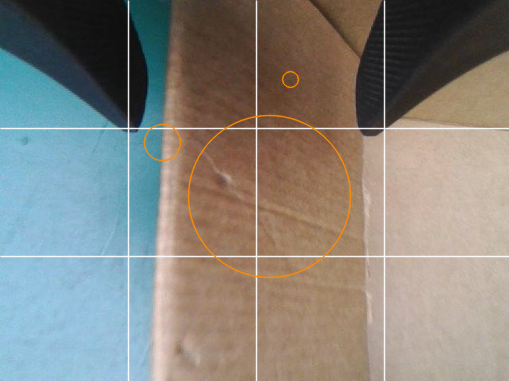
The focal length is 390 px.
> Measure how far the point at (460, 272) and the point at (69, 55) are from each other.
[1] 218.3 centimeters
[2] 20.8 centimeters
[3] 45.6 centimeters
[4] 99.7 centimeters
2
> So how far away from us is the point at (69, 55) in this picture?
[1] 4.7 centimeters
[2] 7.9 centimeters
2
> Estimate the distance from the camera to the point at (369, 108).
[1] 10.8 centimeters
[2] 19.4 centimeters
1
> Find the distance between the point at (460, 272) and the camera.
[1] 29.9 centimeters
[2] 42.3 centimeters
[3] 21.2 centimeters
3
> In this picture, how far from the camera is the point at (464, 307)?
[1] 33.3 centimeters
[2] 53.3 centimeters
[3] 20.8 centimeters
3
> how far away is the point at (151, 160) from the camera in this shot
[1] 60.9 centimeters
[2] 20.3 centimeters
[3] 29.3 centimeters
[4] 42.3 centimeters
2
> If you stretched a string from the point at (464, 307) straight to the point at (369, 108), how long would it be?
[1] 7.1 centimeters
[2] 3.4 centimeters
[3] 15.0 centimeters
3
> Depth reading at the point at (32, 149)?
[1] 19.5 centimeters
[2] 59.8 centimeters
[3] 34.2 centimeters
1
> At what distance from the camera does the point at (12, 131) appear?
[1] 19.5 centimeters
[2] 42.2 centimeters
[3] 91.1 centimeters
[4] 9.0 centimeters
1
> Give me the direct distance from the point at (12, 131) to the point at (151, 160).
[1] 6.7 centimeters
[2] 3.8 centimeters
1
